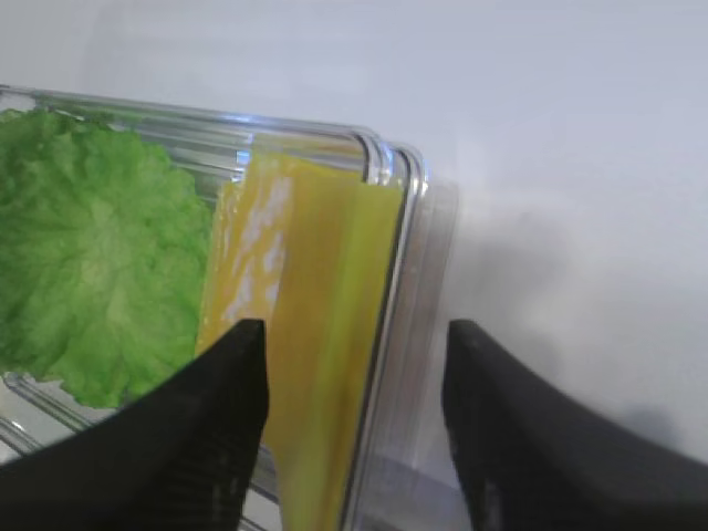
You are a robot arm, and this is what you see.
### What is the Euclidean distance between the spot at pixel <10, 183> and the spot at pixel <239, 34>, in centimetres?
11.6 cm

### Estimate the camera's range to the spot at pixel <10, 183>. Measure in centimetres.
22.6 cm

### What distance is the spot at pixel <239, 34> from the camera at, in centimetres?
24.5 cm

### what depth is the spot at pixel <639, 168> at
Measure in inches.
6.4 in

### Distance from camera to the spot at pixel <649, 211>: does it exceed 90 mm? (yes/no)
Yes

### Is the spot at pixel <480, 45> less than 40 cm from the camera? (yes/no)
Yes

